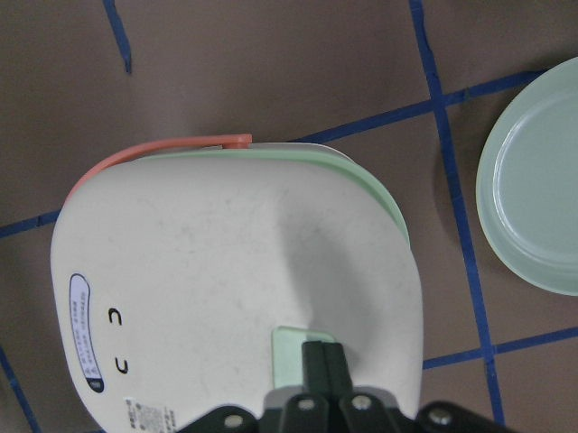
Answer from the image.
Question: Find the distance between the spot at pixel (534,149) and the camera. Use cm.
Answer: ~35.0 centimetres

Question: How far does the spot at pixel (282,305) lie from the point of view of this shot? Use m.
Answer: ~0.179 metres

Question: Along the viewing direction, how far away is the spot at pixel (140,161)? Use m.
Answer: ~0.212 metres

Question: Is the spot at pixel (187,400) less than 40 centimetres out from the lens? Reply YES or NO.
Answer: YES

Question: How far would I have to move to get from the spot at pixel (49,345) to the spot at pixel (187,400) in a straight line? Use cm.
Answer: ~31.1 centimetres

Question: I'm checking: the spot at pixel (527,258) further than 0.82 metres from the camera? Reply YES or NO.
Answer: NO

